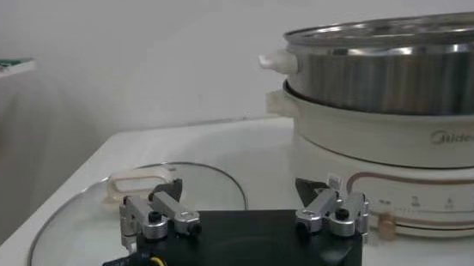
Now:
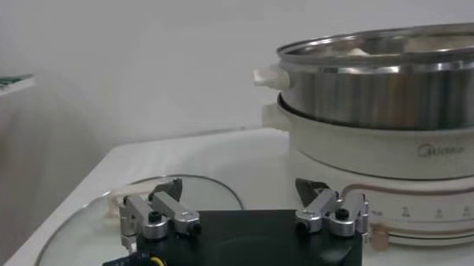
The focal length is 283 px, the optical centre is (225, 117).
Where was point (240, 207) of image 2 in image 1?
[243, 197]
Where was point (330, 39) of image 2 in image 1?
[338, 27]
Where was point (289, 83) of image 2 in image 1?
[297, 68]
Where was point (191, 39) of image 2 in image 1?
[194, 26]
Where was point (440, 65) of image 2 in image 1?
[456, 47]
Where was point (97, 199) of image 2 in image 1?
[95, 184]
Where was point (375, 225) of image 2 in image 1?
[382, 214]
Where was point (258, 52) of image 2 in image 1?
[263, 41]
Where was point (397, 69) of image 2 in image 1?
[410, 50]
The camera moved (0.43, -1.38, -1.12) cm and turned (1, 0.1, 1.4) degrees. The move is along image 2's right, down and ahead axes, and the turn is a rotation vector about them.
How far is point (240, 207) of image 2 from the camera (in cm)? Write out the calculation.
Same point in image 1: (243, 197)
Lens distortion: small
With the camera's turn undone = (243, 197) rotated by (-1, -0.1, -1.4) degrees = (245, 202)
Parallax in x = 245 - 240 = 5 px, too small to triangulate
Estimated depth ≈ 42.6 cm
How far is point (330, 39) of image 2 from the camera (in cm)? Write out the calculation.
Same point in image 1: (338, 27)
Lens distortion: small
With the camera's turn undone = (338, 27) rotated by (-1, -0.1, -1.4) degrees = (335, 30)
Parallax in y = 30 - 39 = -9 px, too small to triangulate
Estimated depth ≈ 48.3 cm
